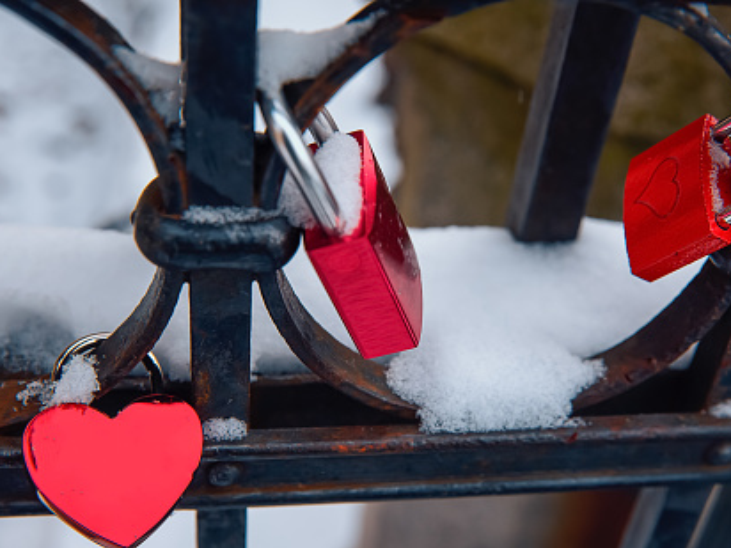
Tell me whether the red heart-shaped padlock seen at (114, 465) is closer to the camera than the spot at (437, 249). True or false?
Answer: true
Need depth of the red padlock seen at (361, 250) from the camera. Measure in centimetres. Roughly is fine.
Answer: 27 cm
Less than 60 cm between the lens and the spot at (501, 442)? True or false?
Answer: true
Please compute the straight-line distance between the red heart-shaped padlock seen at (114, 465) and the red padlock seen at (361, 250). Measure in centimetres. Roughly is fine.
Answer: 9 cm
